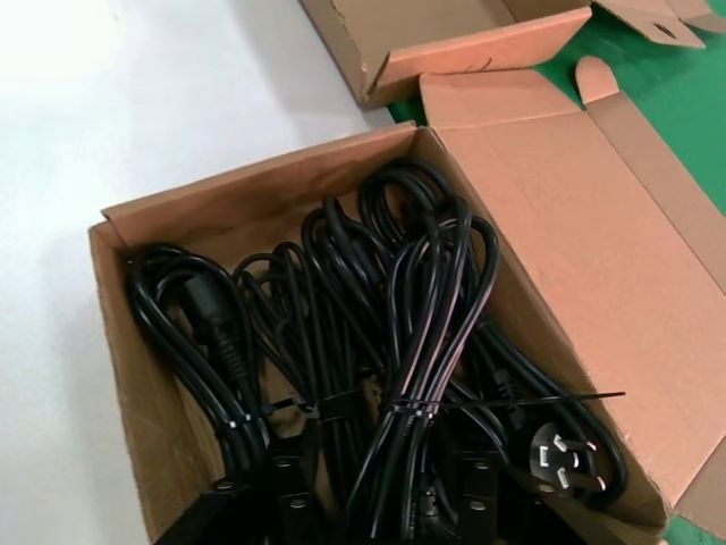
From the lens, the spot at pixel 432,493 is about 0.185 meters away.
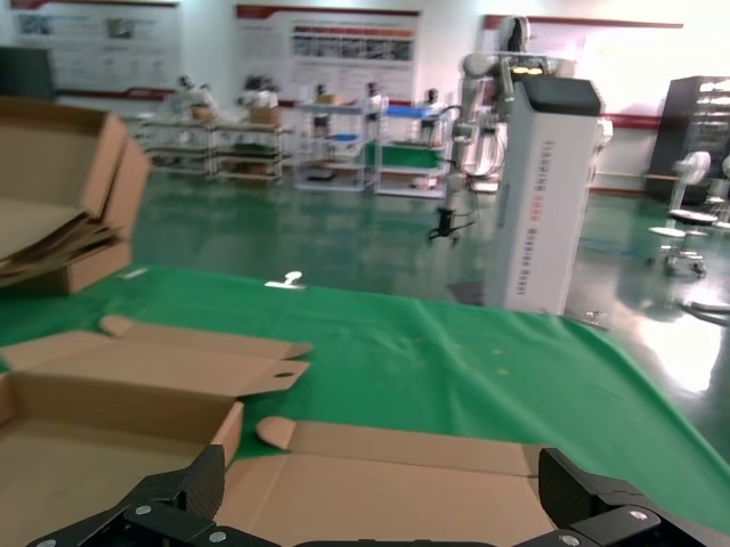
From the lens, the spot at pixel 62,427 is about 0.447 meters away.
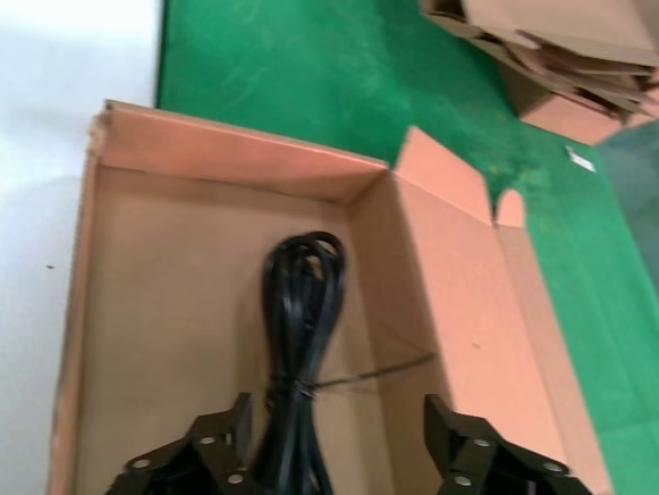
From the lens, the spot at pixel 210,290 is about 0.257 meters away.
